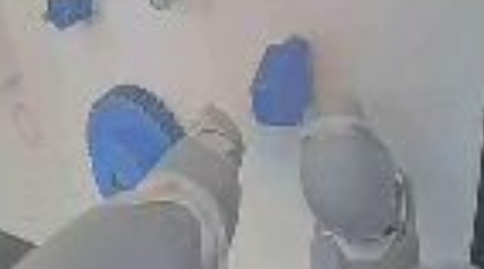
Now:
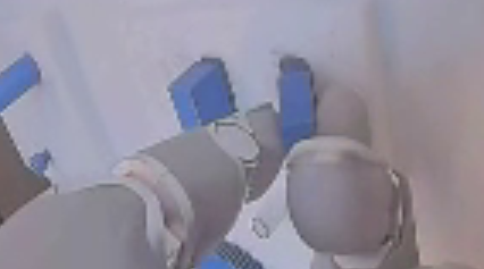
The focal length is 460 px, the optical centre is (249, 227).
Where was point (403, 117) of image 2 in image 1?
out of view
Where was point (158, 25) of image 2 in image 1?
out of view
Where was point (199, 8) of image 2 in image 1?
out of view
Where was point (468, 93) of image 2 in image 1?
out of view
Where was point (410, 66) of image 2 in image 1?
out of view
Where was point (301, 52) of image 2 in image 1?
out of view
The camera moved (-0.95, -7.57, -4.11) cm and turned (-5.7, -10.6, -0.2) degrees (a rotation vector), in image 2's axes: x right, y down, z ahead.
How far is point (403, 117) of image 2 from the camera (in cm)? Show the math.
Match in image 1: out of view, so can't triangulate
Depth by eye ~ 12.5 cm
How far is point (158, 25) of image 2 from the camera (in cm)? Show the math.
Match in image 1: out of view, so can't triangulate
Depth by eye ~ 16.7 cm
